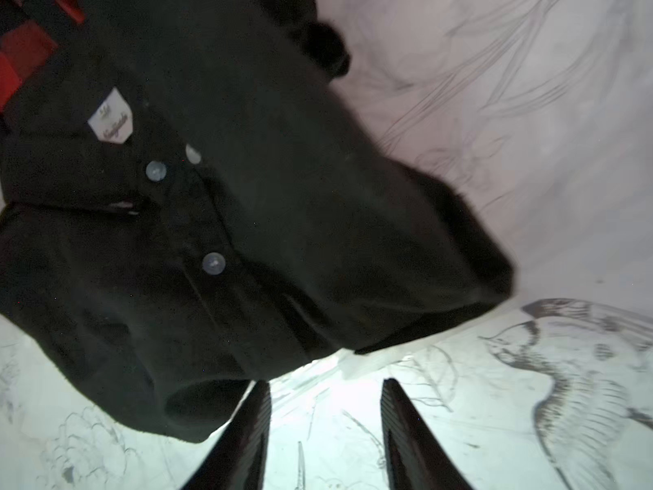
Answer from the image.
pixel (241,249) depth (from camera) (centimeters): 14.2
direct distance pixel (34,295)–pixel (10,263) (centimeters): 2.3
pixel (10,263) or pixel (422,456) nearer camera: pixel (422,456)
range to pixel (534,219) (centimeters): 14.4
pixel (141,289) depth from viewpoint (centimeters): 13.8
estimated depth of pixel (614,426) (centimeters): 13.6
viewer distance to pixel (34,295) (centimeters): 16.2
